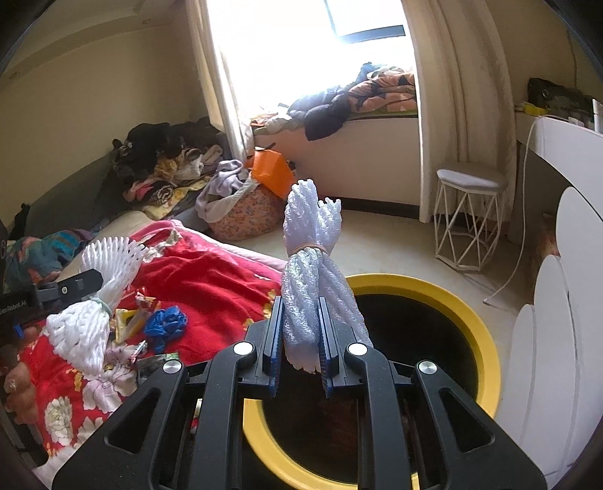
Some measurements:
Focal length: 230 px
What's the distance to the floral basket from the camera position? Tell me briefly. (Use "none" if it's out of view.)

1.53 meters from the camera.

